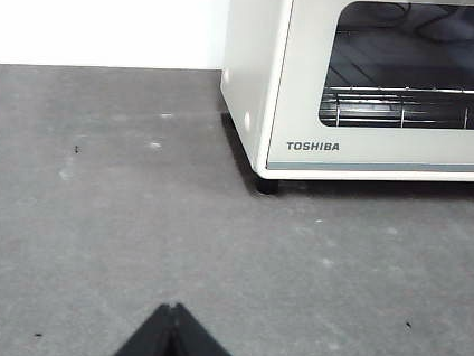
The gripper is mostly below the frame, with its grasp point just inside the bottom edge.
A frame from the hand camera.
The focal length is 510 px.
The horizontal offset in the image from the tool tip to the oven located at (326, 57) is 11 cm to the right.
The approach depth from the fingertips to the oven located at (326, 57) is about 26 cm.
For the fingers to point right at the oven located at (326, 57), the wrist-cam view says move up.
